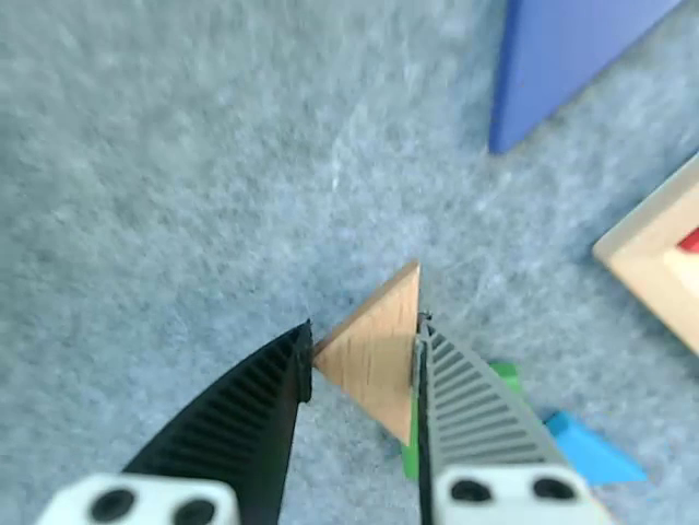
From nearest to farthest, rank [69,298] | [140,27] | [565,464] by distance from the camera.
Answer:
[565,464]
[140,27]
[69,298]

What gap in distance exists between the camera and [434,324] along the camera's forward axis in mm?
120

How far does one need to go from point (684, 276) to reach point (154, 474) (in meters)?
0.13

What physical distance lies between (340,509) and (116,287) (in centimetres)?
10.4

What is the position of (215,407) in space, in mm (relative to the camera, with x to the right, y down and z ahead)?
(-26, 27, 95)

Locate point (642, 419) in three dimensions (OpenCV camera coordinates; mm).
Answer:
(90, 47, 152)

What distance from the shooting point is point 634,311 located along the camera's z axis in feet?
0.44

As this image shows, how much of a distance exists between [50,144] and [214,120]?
0.04 meters

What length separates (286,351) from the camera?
117mm

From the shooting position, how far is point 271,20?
10.3 centimetres

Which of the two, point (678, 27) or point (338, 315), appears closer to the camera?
point (678, 27)

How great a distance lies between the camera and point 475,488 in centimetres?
7.6

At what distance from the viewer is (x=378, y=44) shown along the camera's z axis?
0.10m

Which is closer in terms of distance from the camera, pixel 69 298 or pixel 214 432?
pixel 214 432

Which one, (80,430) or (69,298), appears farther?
(80,430)

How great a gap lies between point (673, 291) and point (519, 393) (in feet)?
0.16

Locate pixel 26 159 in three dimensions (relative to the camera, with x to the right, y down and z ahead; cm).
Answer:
(-7.6, -2.5, 11.6)

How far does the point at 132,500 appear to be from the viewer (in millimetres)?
72

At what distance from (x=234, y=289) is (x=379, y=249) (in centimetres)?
4.0

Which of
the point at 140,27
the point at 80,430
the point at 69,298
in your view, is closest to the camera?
the point at 140,27

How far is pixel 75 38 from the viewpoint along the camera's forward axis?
10.4 cm

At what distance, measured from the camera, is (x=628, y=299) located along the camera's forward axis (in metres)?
0.13
